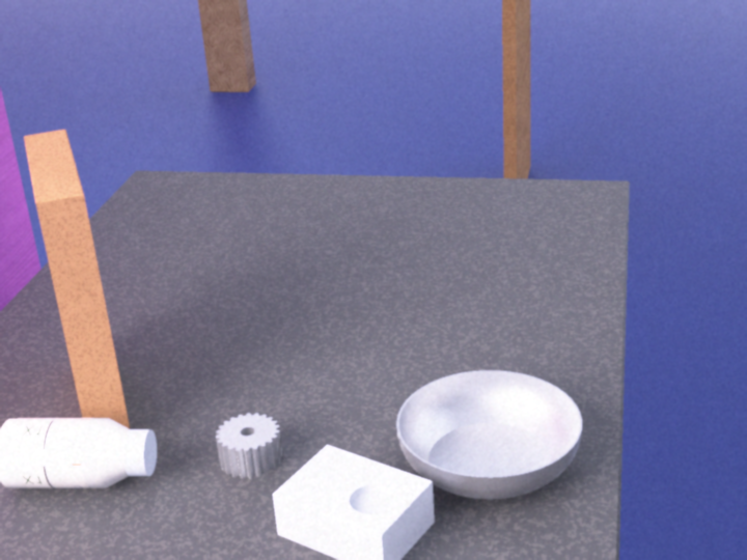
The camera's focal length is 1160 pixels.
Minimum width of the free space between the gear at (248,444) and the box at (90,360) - 7 cm
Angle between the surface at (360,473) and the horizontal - 0°
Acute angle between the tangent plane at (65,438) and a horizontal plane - 29°
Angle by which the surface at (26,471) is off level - 85°
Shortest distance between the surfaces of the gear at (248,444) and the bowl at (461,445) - 8 cm
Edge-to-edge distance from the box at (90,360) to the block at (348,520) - 15 cm
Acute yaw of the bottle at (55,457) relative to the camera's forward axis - 83°
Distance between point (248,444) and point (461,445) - 14 cm
